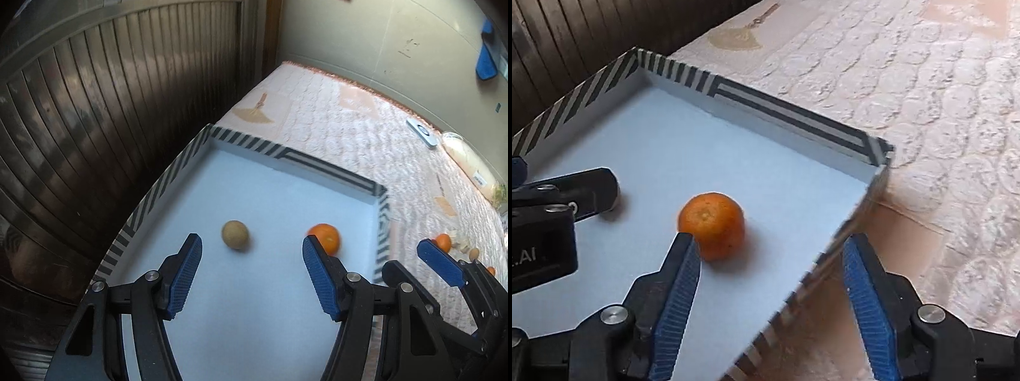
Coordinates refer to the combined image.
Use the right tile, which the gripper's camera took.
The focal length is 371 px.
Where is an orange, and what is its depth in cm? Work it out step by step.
Location: (711, 225)
Endpoints: (692, 198), (738, 253)
Apparent span = √((738 − 692)² + (253 − 198)²) = 72 px
Actual span ≈ 3.6 cm
Depth = focal length × actual span ÷ apparent span = 371 × 3.6 ÷ 72 = 18.6 cm
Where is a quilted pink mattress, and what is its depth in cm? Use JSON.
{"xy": [973, 108], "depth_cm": 24.7}
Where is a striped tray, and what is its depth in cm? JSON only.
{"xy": [798, 122], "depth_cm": 21.6}
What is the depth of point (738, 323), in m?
0.161
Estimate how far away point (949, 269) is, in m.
0.166
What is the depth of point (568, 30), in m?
0.356
